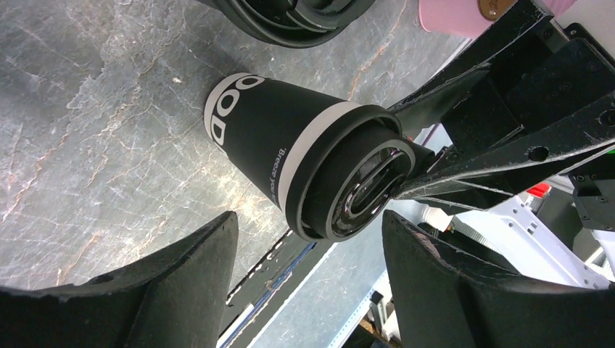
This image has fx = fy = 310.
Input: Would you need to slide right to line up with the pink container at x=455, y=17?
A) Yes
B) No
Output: A
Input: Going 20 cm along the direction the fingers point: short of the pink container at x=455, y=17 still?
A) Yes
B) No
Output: A
